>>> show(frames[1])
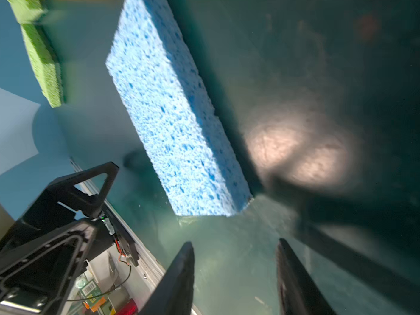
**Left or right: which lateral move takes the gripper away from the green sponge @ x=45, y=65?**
Right.

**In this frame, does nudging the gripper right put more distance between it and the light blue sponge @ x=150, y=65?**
Yes.

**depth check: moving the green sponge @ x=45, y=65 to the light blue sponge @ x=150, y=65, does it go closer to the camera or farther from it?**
Closer.

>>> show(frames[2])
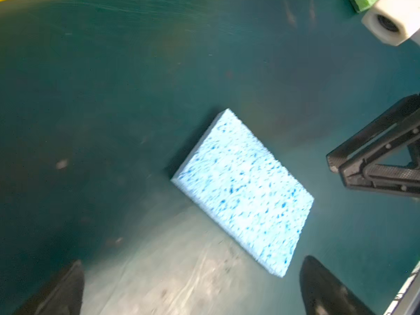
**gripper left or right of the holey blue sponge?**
Left.

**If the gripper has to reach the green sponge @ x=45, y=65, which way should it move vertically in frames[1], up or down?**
Up.

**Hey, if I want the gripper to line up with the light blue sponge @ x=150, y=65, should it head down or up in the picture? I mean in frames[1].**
Up.

